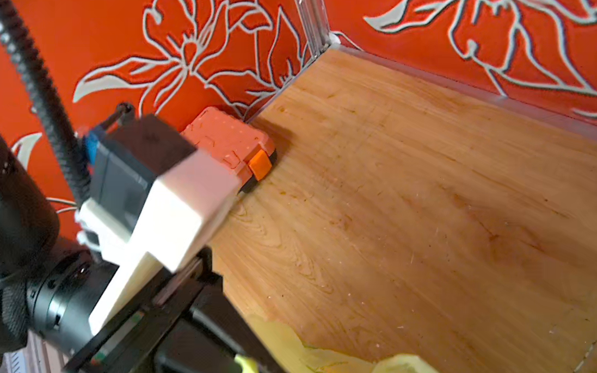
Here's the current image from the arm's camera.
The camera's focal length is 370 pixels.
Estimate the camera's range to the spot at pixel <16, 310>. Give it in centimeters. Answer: 15.6cm
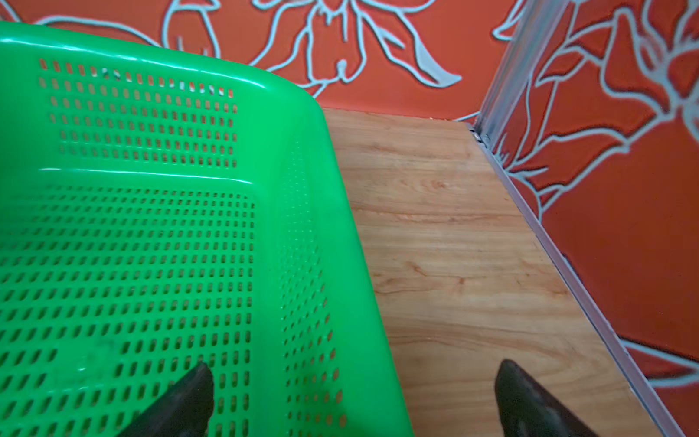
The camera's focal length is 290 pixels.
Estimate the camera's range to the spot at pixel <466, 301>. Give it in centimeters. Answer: 24.5cm
